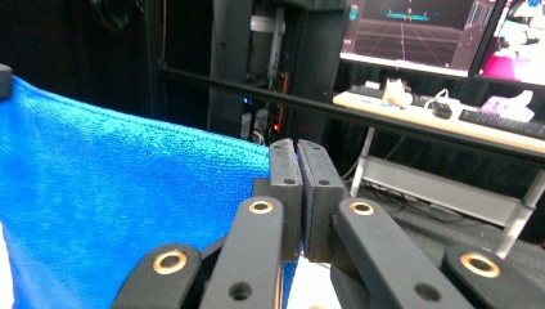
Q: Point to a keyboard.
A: 507,121
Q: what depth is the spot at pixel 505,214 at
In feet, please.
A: 4.3
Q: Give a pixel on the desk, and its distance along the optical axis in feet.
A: 444,121, 3.3 ft
